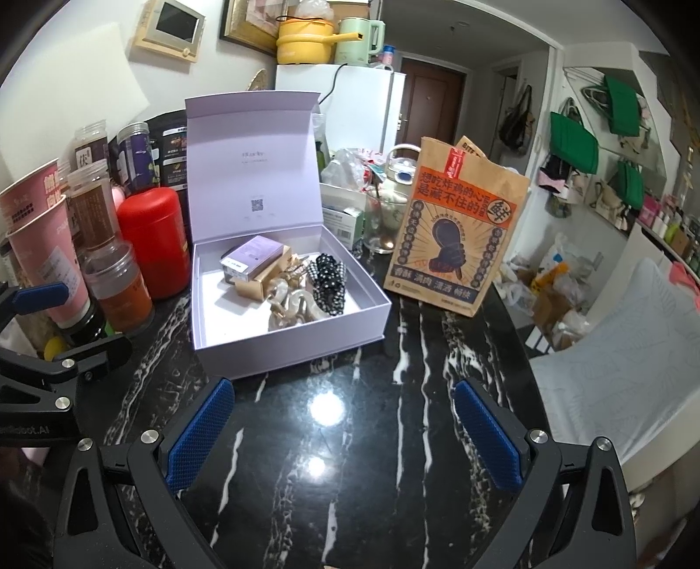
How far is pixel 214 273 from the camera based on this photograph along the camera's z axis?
1.324 ft

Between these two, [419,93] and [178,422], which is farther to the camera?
[419,93]

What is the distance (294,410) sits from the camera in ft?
0.834

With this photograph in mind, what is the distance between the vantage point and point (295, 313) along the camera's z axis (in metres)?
0.311

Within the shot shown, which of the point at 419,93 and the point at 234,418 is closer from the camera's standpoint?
the point at 234,418

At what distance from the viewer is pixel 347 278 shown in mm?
403

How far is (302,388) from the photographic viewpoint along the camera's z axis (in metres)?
0.277

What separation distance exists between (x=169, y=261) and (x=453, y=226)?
1.307ft

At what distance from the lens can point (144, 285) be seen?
293mm

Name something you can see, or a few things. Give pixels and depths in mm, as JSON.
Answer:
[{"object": "small purple carton", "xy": [253, 258], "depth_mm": 351}, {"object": "black-and-white dotted scrunchie", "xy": [328, 280], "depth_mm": 348}, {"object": "tan carton", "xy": [258, 280], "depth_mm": 344}, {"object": "pale lilac gift box", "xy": [306, 350], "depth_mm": 292}, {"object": "printed paper bag", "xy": [455, 231], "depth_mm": 335}, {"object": "red canister", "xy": [151, 241], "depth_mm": 288}]

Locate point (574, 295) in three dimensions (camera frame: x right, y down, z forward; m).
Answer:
(1.538, -0.025, 1.321)

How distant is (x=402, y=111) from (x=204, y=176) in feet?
12.162

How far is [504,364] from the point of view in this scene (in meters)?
0.327

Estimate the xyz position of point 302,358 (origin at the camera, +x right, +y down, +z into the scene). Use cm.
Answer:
(-4.8, 6.8, 29.9)

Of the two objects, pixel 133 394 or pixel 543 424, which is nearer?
pixel 133 394

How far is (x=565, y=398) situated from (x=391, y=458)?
67.8 centimetres

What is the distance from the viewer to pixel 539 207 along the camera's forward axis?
1.544 metres

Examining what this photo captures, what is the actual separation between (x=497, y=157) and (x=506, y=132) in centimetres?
80.9
